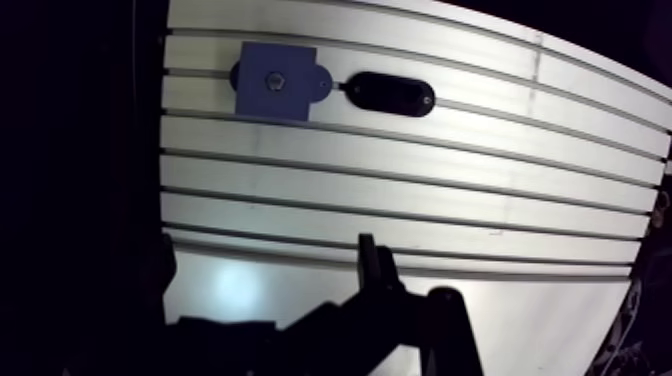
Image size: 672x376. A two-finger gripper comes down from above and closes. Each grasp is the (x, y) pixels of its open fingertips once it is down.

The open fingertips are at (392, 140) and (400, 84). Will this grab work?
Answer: No

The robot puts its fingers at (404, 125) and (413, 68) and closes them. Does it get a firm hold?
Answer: Yes

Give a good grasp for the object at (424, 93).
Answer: [[387, 122], [393, 66]]

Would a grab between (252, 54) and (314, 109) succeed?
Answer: No

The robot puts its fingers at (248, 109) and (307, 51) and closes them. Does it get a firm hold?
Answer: No

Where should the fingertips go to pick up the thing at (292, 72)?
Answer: [[276, 121], [278, 39]]

